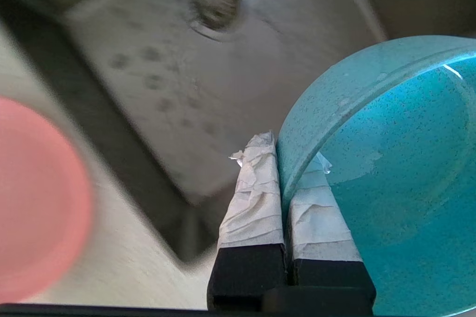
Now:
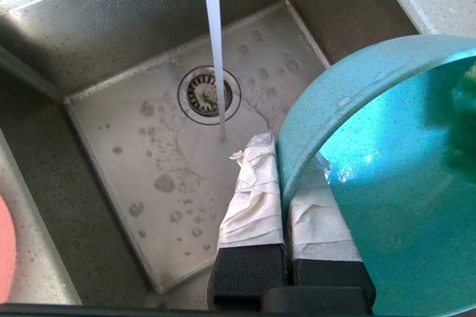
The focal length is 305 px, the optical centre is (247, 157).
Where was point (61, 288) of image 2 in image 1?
[132, 209]
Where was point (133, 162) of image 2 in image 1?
[147, 85]
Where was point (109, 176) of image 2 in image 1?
[126, 101]
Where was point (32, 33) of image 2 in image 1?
out of view
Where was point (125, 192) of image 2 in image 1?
[145, 116]
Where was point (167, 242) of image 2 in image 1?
[193, 160]
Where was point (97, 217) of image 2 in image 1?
[129, 142]
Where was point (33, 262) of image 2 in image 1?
[103, 190]
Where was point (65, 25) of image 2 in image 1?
out of view
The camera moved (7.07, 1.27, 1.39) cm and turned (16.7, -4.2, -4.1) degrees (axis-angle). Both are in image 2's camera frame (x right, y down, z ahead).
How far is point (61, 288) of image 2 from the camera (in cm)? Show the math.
Match in image 1: (132, 209)
Lens distortion: small
With the camera's turn undone = (132, 209) rotated by (-16.7, 4.2, 4.1) degrees = (141, 297)
Disparity in x = 141 - 61 = 80 px
Pixels from centre = 141 - 247 = -106 px
Depth = (focal length * move right - pixels from centre * move ahead) / disparity = (305 * 7.07 - (-106) * 1.39) / 80 = (2156.35 - (-147.34)) / 80 = 2303.69 / 80 = 28.8 cm
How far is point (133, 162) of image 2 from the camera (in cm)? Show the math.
Match in image 1: (147, 85)
Lens distortion: small
With the camera's turn undone = (147, 85) rotated by (-16.7, 4.2, 4.1) degrees = (176, 170)
Disparity in x = 176 - 133 = 43 px
Pixels from centre = 176 - 247 = -71 px
Depth = (focal length * move right - pixels from centre * move ahead) / disparity = (305 * 7.07 - (-71) * 1.39) / 43 = (2156.35 - (-98.69)) / 43 = 2255.04 / 43 = 52.4 cm
